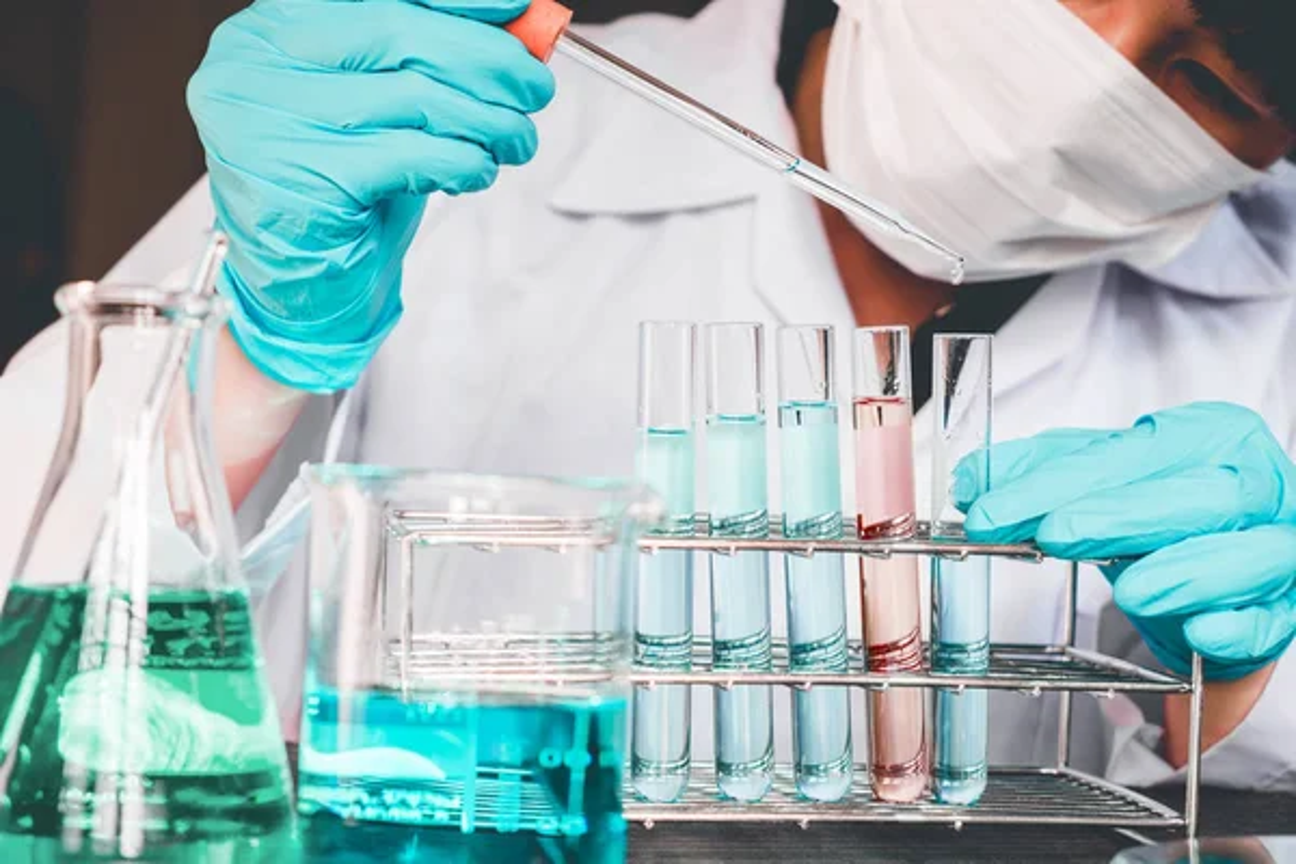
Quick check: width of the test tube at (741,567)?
17 millimeters.
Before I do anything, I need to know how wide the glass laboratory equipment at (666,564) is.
15 millimeters.
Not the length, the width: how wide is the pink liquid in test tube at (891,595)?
16 millimeters.
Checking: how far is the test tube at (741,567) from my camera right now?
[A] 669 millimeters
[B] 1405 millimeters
[A]
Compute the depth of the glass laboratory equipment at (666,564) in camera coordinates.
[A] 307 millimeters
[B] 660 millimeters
[B]
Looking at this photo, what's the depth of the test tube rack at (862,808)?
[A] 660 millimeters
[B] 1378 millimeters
[A]
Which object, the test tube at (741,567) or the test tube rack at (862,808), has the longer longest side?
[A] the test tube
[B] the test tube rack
[B]
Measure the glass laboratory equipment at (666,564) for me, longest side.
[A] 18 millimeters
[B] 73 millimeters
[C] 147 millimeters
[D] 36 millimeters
[C]
